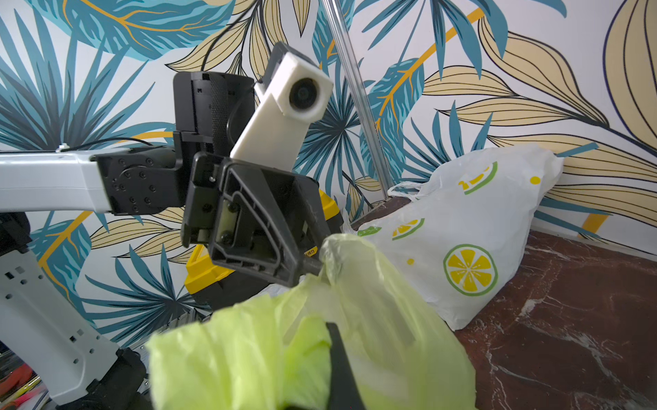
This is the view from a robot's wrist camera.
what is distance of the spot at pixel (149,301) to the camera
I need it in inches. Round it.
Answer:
25 in
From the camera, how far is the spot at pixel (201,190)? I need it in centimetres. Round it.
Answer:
16 cm
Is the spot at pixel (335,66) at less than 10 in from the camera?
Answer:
No
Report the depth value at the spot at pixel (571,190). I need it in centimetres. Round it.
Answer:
41 cm
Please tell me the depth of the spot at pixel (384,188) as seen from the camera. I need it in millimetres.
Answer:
869 mm
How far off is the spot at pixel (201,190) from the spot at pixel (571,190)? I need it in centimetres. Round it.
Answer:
56 cm
